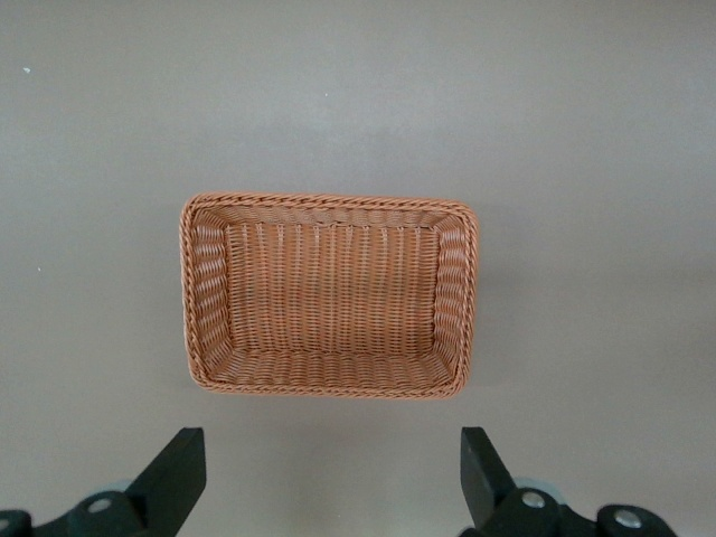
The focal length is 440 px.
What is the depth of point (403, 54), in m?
0.511
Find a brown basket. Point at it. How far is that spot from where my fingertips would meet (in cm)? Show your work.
Where the fingertips would meet: at (334, 437), depth ≈ 16.4 cm
Brown basket: at (319, 295), depth ≈ 56.6 cm
Ahead = object depth - fingertip depth = 56.6 - 16.4 = 40.2 cm
Right of the fingertips ≈ -4.4 cm
Down from the fingertips ≈ -3.3 cm
Straight-line distance = sqrt(ahead^2 + right^2 + down^2) = sqrt(40.2^2 + (-4.4)^2 + (-3.3)^2) = 40.6 cm
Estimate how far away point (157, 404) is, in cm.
58.8
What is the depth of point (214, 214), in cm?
51.2
